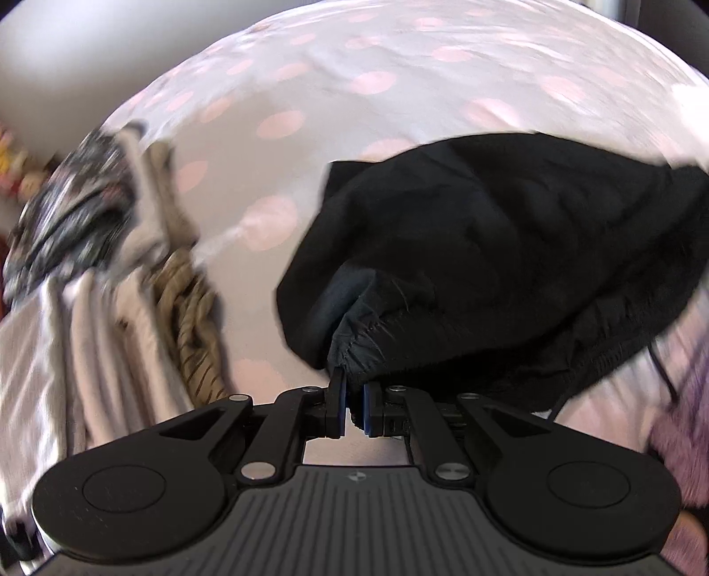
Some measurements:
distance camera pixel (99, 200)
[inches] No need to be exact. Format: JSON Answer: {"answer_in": 10}
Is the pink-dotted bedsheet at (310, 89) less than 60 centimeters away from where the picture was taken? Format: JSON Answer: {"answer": true}
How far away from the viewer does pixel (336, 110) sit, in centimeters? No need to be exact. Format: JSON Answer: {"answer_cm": 39}
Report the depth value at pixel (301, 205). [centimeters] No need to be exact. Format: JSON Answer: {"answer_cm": 33}
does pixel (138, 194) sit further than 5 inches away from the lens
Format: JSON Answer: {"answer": true}
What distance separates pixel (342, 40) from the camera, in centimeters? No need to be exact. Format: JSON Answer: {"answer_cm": 51}
